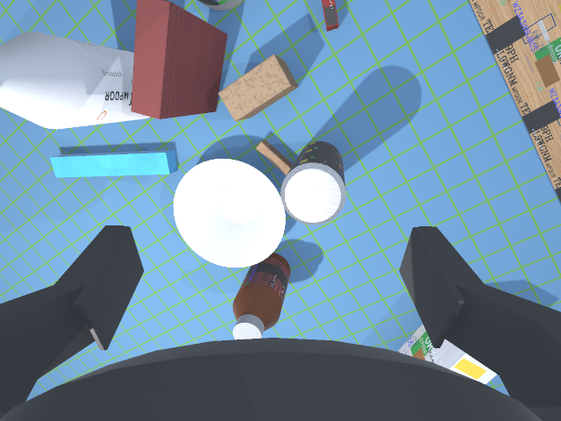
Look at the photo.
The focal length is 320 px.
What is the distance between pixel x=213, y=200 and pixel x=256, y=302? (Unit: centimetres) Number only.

14.4

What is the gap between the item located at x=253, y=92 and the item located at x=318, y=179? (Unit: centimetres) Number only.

6.0

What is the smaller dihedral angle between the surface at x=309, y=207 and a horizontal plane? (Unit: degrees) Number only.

0

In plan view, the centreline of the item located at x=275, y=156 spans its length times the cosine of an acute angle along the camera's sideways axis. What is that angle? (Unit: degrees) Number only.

41

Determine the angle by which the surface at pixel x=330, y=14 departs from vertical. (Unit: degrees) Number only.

89

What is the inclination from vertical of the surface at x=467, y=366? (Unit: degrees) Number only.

90

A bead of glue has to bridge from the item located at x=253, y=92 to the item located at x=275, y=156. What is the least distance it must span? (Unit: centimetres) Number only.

2.9

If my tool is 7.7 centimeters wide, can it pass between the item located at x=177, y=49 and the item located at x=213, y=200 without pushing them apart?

No.

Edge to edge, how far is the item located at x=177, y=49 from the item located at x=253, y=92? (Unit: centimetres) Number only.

2.1

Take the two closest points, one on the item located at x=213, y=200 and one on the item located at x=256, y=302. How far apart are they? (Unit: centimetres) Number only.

0.7

